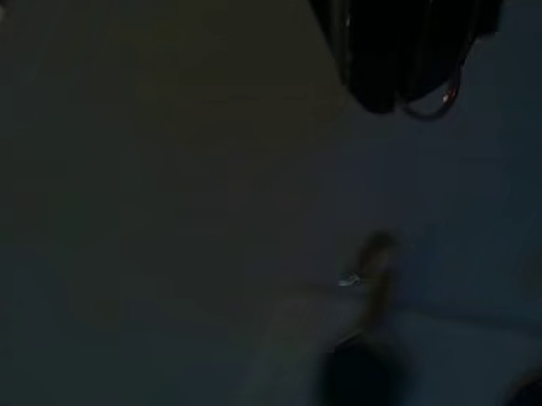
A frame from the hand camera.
camera to the surface at (325, 400) distance pls
Report lengths in millimeters. Leave out the unit.
178

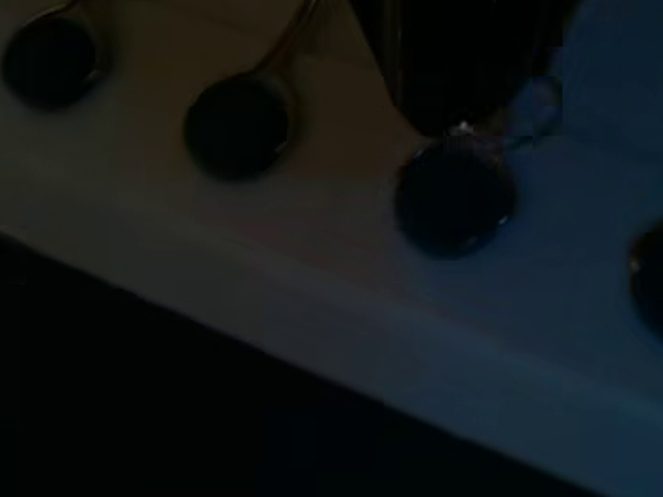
camera to the surface at (406, 216) distance pls
Report lengths in millimeters. Leave out the unit.
147

